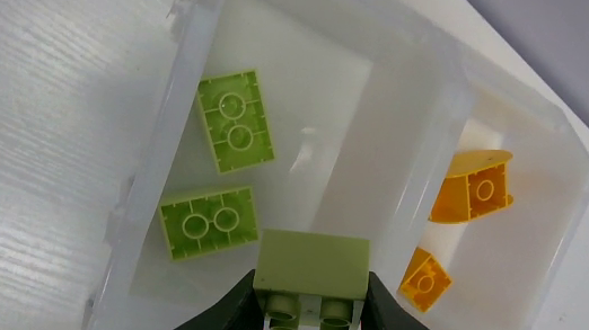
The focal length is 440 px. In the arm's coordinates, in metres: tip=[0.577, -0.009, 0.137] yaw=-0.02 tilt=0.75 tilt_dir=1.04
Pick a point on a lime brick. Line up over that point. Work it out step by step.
Lime brick: at (313, 264)
Where the gripper would land: (313, 277)
Error right in the image ≈ -0.006 m
Error up in the image ≈ 0.011 m
Image right, in the arm's axes = (cos(yaw), sin(yaw)) = (cos(-0.02), sin(-0.02)) = (1.000, -0.020)
Image up, in the arm's axes = (-sin(yaw), cos(yaw)) = (0.020, 1.000)
Move = error right · image right + error up · image up = -0.006 · (1.000, -0.020) + 0.011 · (0.020, 1.000) = (-0.006, 0.011) m
Goal = tip + move = (0.577, -0.009) + (-0.006, 0.011) = (0.571, 0.002) m
Length of the move = √((-0.006)² + 0.011²) = 0.013 m
Lined up before moving (within 0.02 m)? 0.013 < 0.02, so yes
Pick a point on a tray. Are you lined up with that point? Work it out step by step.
Tray: at (310, 76)
Where the gripper would land: (313, 277)
Error right in the image ≈ 0.044 m
Error up in the image ≈ 0.075 m
Image right, in the arm's axes = (cos(yaw), sin(yaw)) = (cos(-0.02), sin(-0.02)) = (1.000, -0.020)
Image up, in the arm's axes = (-sin(yaw), cos(yaw)) = (0.020, 1.000)
Move = error right · image right + error up · image up = 0.044 · (1.000, -0.020) + 0.075 · (0.020, 1.000) = (0.045, 0.074) m
Goal = tip + move = (0.577, -0.009) + (0.045, 0.074) = (0.622, 0.065) m
Length of the move = √(0.045² + 0.074²) = 0.087 m
Lined up (within 0.02 m)? 0.087 ≥ 0.02, so no
